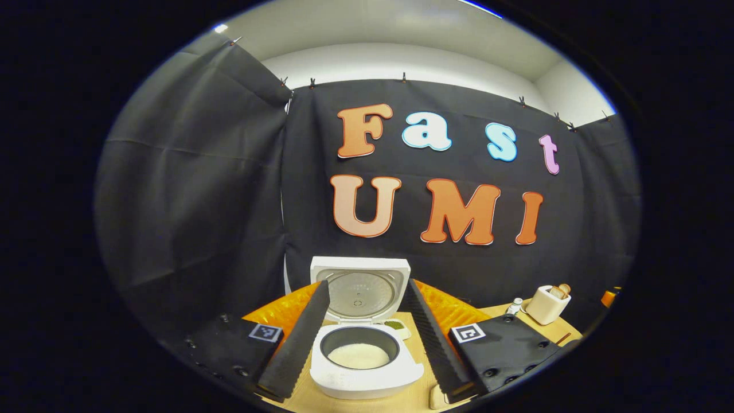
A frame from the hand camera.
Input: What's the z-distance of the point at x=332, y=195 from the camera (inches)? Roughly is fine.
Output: 33
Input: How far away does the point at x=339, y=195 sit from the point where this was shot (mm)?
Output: 798
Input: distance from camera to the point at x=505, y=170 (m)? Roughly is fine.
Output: 0.64
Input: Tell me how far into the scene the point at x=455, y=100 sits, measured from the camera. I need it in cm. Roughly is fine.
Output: 67
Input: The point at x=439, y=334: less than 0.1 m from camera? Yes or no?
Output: Yes.
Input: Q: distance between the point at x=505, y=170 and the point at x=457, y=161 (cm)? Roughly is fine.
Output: 25
